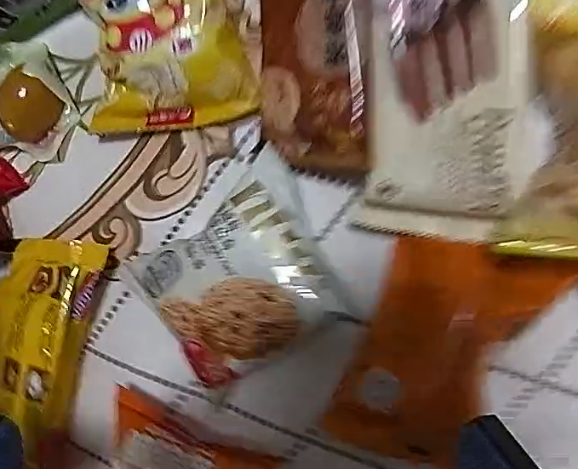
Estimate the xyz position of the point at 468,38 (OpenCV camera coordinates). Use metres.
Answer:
(0.066, -0.071, 0.176)

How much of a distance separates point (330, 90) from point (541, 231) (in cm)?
9.4

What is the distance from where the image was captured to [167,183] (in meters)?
0.24

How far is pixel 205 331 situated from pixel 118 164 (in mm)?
92

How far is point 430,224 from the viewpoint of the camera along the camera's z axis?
0.19 m

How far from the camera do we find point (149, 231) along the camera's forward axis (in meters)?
0.23

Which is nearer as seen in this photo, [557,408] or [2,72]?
[557,408]

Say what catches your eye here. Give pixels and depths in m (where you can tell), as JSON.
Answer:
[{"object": "yellow packet", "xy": [38, 337], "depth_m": 0.219}, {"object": "white cookie packet", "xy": [242, 287], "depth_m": 0.213}, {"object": "plain orange packet", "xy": [428, 346], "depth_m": 0.193}, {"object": "round amber jelly cup", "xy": [25, 105], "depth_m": 0.237}, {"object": "brown cookie packet", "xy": [317, 65]}, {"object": "yellow chips bag", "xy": [165, 49], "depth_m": 0.214}]

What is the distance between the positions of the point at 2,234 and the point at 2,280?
0.089ft

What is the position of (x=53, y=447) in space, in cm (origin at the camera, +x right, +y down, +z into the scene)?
(-11.3, 10.3, 22.4)

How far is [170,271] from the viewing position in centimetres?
22.2

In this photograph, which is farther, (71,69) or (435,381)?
(71,69)

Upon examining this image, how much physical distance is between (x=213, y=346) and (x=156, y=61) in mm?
123

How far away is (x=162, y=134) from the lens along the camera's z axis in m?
0.24

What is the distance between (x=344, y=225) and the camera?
0.21m

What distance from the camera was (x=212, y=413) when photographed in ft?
0.71

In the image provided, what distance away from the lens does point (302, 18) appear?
0.669 feet
